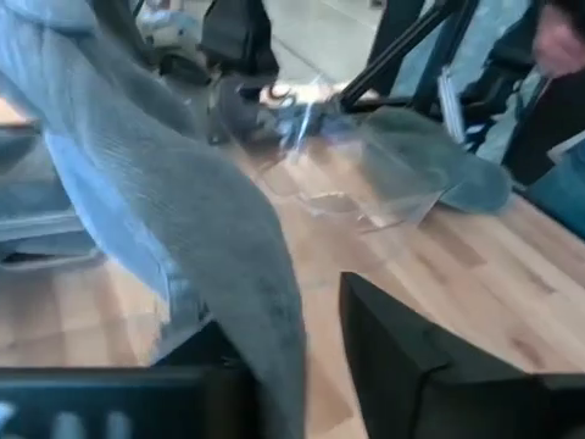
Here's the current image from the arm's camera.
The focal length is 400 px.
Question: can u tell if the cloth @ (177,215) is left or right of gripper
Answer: left

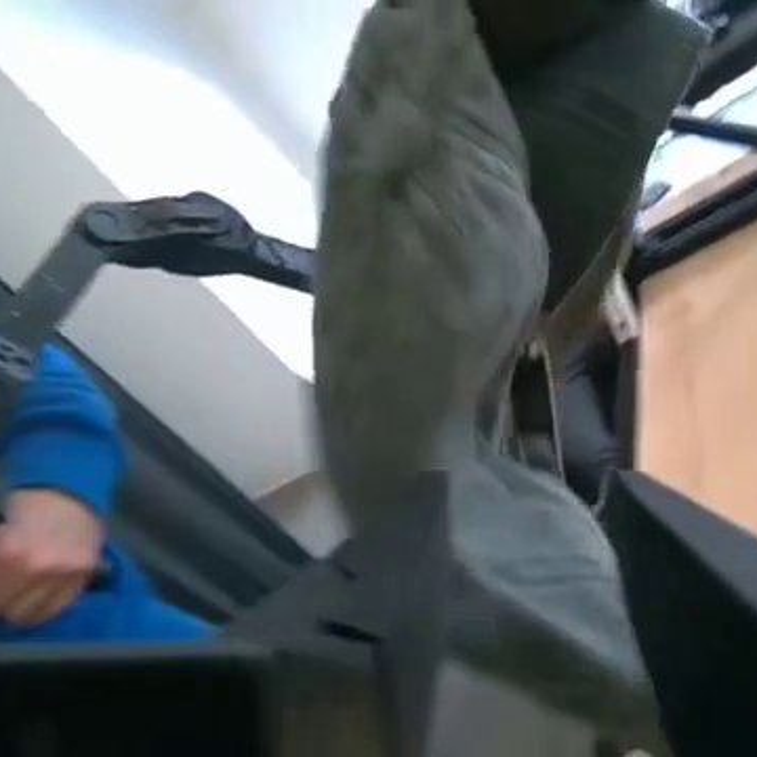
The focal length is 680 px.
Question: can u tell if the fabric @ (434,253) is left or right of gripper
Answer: left

